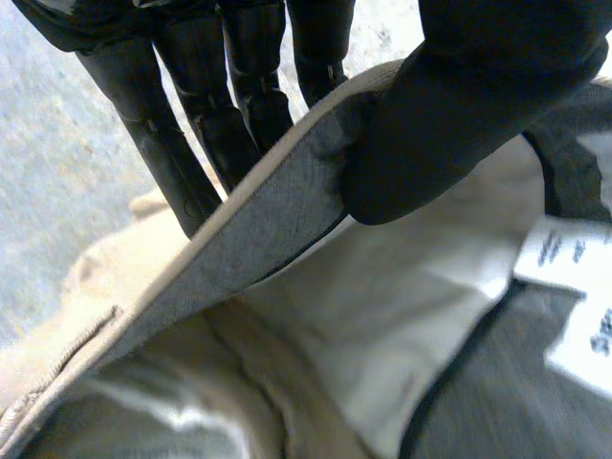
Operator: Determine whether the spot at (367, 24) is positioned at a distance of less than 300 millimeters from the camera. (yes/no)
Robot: No
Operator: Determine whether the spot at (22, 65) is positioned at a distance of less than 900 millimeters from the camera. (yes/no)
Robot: Yes
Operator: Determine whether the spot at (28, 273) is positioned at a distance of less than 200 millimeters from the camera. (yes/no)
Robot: No
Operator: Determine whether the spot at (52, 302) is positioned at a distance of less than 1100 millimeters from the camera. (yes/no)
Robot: Yes
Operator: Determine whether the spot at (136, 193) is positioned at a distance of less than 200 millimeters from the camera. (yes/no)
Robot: No
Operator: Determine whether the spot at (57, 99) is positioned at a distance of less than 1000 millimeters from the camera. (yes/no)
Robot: Yes
